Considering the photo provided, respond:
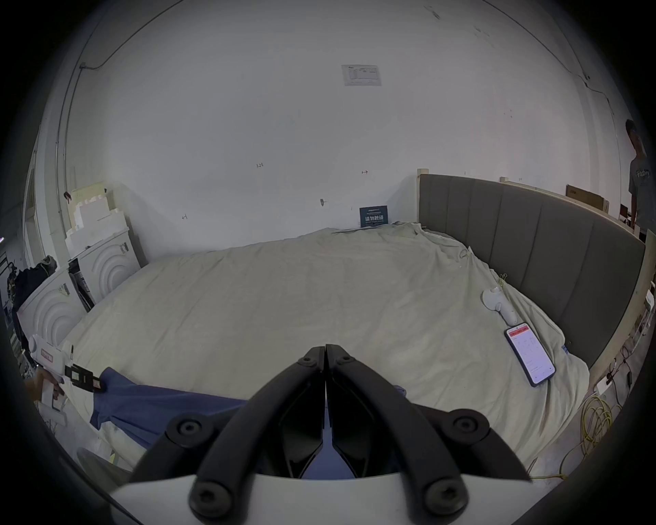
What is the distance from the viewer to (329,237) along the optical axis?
1030mm

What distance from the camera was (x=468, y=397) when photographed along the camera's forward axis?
0.229 meters

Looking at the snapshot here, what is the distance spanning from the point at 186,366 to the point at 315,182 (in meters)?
1.071

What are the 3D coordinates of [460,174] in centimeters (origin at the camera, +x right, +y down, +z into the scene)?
(91.3, -61.3, 105.4)

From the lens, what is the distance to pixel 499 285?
0.420m

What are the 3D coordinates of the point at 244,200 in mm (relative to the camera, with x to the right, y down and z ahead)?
(-524, -394, 1105)

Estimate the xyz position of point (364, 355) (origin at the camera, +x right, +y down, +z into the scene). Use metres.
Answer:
(0.074, 0.190, 0.366)

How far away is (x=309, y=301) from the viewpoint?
544mm

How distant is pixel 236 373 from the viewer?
345 millimetres

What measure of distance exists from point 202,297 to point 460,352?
2.624ft

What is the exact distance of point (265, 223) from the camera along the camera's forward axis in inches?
46.26

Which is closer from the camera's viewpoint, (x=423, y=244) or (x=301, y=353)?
(x=301, y=353)

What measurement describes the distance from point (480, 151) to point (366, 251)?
1.225 meters

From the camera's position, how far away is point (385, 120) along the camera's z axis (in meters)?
0.923

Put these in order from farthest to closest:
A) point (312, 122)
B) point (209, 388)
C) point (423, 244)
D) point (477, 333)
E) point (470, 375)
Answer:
point (312, 122)
point (423, 244)
point (477, 333)
point (209, 388)
point (470, 375)

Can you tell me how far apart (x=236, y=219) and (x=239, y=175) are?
0.927ft

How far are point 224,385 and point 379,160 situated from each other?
1240mm

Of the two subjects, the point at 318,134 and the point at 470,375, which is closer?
the point at 470,375

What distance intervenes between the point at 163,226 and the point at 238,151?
0.849 metres

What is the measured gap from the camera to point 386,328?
1.369 ft

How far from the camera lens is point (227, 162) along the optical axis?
99.4cm

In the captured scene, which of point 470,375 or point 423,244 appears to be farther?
point 423,244

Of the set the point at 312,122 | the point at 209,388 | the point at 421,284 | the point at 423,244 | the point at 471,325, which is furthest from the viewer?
the point at 312,122
